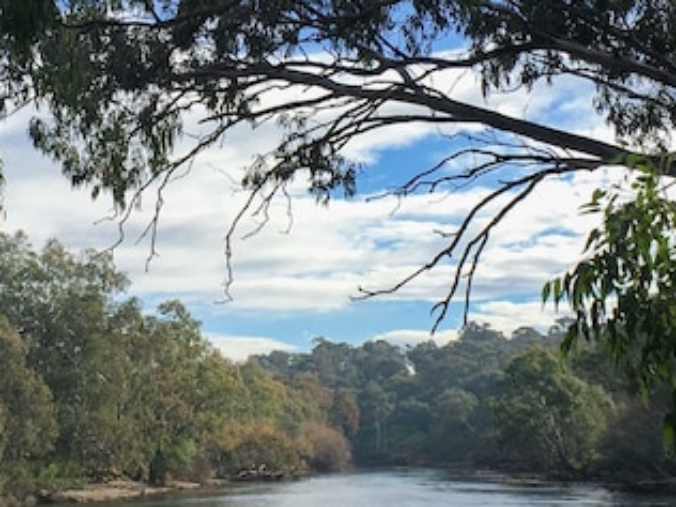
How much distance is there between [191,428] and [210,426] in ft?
5.01

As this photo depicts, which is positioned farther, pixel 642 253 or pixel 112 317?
pixel 112 317

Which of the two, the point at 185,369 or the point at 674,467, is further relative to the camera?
the point at 185,369

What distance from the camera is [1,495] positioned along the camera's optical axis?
42.3 m

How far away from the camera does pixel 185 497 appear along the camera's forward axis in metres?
49.4

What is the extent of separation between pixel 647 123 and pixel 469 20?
2.07m

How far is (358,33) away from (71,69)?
243cm

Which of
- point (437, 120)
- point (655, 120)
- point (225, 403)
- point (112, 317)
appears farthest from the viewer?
point (225, 403)

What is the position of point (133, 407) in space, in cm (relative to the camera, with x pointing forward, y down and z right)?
(5311, 638, -846)

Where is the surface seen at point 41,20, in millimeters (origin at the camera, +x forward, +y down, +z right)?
(5188, -960, -1219)

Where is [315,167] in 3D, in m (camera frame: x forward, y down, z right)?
(8.95, -0.59, -0.16)

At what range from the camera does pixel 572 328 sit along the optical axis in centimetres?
424

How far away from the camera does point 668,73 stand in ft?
27.1

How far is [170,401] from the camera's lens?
2238 inches

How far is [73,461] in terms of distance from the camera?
49.5 metres

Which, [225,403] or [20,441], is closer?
[20,441]

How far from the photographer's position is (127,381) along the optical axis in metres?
51.8

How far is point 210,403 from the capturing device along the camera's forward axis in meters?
61.3

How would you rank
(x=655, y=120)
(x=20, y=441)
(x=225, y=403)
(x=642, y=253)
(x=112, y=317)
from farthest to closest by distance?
(x=225, y=403) → (x=112, y=317) → (x=20, y=441) → (x=655, y=120) → (x=642, y=253)

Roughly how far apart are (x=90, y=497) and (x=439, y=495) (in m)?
12.7

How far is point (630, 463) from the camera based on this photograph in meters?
48.9

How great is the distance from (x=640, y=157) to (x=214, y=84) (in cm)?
456

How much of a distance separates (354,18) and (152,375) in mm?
48460
